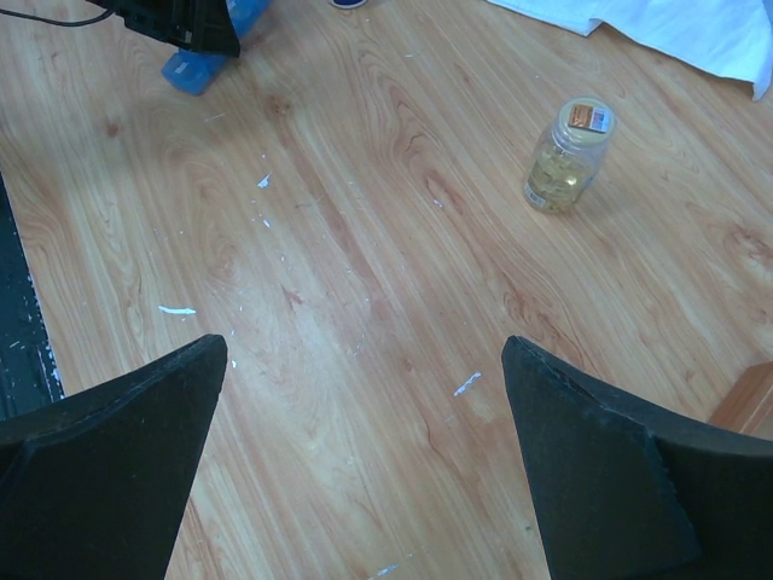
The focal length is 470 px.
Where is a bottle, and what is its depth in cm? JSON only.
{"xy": [570, 150], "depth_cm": 32.7}
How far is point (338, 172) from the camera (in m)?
0.429
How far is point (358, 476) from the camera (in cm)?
34.8
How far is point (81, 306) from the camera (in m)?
0.408
